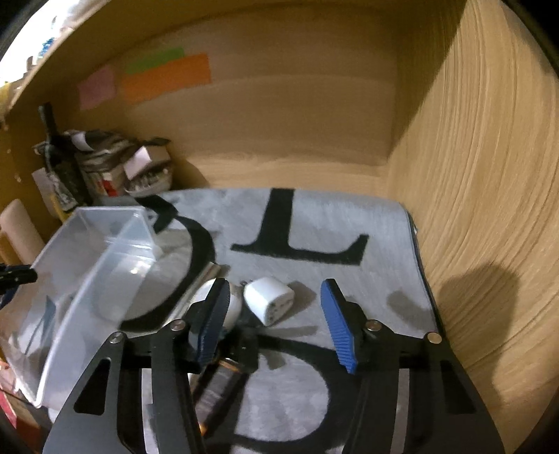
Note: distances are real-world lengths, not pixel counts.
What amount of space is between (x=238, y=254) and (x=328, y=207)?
14.9 centimetres

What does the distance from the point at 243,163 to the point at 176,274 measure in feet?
0.837

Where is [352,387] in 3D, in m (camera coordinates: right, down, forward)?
(0.065, 0.130, 0.136)

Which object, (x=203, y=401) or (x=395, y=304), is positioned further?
(x=395, y=304)

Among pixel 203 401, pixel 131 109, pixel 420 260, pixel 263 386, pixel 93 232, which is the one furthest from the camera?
pixel 131 109

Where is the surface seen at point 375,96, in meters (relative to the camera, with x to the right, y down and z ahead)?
(0.175, -0.232, 0.289)

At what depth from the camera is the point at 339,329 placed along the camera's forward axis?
82 mm

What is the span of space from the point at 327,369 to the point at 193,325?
5.40 inches

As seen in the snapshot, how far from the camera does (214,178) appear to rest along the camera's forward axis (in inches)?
17.08

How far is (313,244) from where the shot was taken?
10.61 inches

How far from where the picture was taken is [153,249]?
0.846 feet

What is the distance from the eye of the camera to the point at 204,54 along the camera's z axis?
0.876 feet

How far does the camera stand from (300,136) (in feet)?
1.183

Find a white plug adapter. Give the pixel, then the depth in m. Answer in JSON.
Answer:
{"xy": [269, 300], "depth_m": 0.174}

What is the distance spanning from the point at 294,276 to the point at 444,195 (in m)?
0.195

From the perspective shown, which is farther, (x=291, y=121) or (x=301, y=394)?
(x=291, y=121)

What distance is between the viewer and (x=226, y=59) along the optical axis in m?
0.274

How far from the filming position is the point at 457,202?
15.6 centimetres
